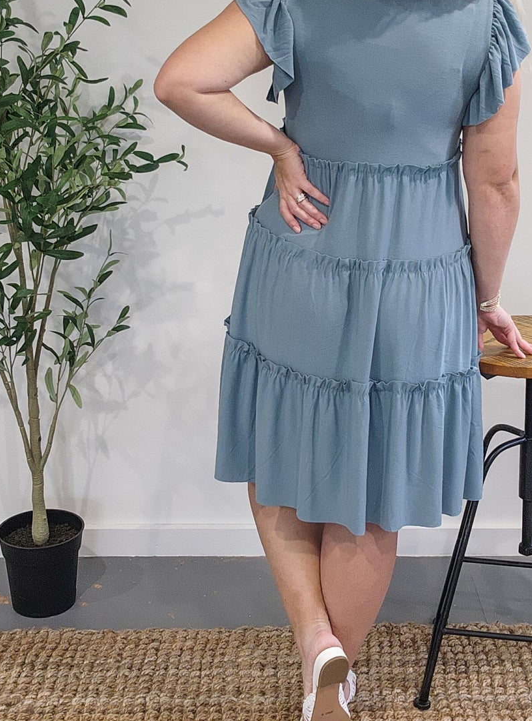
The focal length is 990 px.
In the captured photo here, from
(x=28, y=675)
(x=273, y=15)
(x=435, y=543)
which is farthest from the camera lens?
(x=435, y=543)

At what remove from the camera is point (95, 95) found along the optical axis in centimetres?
245

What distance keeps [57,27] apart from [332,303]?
1.19 metres

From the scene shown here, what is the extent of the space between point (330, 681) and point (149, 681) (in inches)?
21.2

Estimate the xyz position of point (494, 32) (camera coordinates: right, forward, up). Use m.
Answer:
(0.37, 1.57, 0.54)

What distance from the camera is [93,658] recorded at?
89.0 inches

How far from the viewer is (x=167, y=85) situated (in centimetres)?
161

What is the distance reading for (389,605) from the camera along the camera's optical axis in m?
2.47

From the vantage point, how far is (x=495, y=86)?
1594 mm

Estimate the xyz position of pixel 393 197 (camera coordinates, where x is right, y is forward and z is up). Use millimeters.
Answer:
(217, 1671, 278)

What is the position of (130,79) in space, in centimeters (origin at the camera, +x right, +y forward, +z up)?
(-34, 243, 70)

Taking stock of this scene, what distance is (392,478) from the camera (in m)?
1.76

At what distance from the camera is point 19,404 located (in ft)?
8.80

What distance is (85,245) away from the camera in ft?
8.37

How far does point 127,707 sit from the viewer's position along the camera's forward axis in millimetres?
2094

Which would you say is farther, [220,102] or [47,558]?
[47,558]

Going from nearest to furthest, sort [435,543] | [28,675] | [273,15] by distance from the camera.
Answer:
[273,15] → [28,675] → [435,543]

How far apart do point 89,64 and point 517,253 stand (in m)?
1.18

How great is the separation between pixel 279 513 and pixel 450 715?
1.79ft

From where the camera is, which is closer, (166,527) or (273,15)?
(273,15)

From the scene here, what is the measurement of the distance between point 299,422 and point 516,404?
1.03 meters

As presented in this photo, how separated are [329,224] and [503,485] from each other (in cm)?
125
